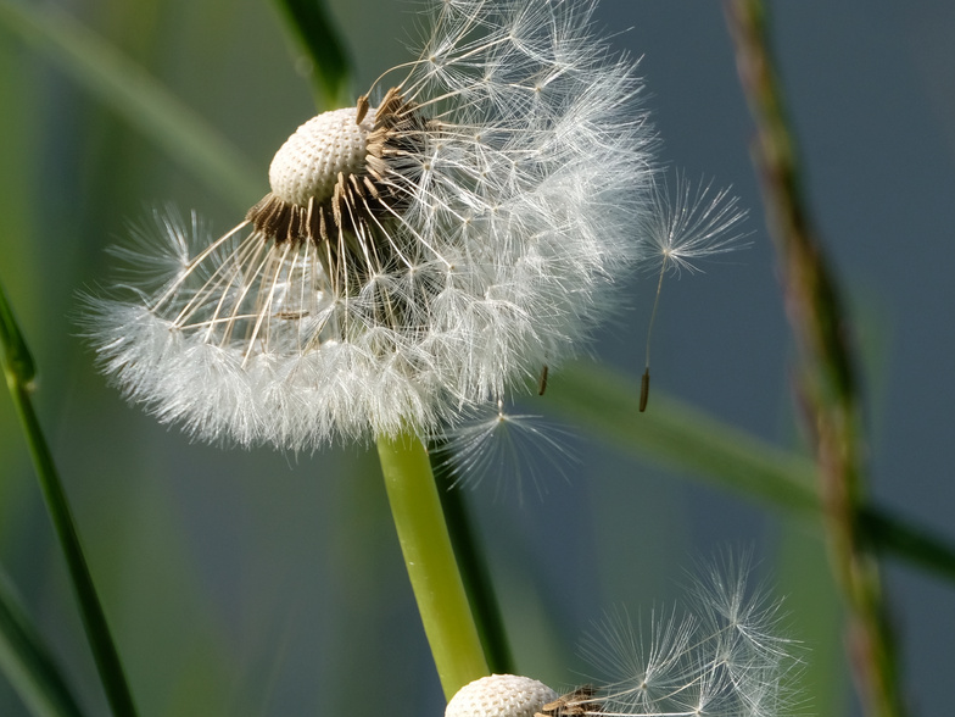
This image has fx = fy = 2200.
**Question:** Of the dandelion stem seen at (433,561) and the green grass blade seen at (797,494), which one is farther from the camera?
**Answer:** the green grass blade

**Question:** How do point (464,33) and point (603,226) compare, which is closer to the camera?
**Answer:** point (603,226)

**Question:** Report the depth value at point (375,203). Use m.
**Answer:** 0.148 m

